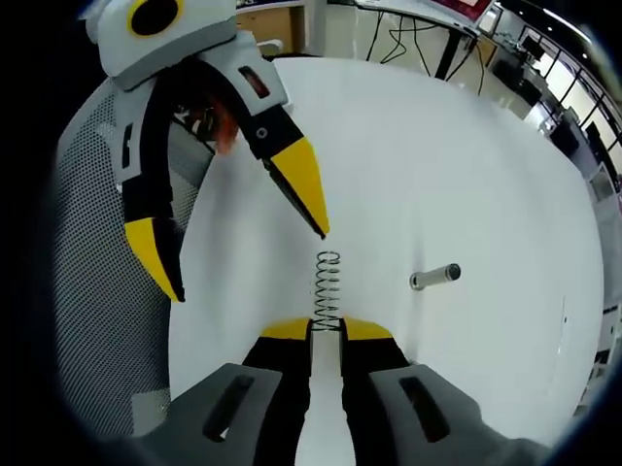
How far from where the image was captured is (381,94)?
258 mm

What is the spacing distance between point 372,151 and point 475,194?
0.140m

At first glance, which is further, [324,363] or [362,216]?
[362,216]

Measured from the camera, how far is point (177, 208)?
19.3 cm

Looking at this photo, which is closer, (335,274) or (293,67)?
(335,274)

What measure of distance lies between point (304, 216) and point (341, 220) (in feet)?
0.273

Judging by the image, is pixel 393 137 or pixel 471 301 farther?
pixel 393 137

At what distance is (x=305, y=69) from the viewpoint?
287 millimetres

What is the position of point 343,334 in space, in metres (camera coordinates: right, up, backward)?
(0.012, -0.051, -0.091)

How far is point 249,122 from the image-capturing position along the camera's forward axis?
0.276ft

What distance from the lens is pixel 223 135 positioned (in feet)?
0.370

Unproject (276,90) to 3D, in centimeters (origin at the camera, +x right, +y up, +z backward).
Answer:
(-2.2, 7.0, -8.6)

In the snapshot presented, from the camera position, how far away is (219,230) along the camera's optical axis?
18.2cm

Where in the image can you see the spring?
(328, 285)

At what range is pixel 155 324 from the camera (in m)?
0.156

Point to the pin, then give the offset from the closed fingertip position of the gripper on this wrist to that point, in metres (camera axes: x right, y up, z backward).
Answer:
[434, 277], offset (0.077, 0.028, -0.001)

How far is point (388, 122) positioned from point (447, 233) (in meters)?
0.158

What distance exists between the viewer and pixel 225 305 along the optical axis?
158mm

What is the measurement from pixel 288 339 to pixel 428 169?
221 millimetres
